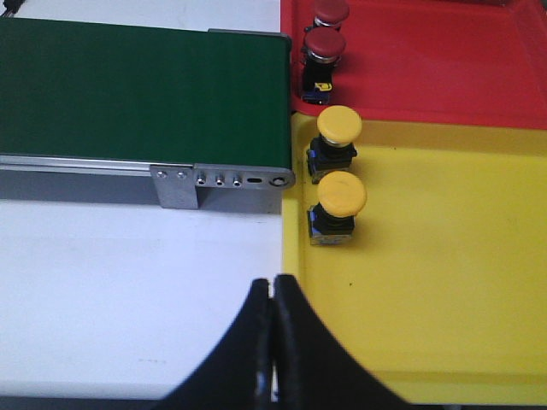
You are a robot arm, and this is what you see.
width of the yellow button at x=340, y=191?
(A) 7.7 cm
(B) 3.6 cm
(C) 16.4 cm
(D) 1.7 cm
B
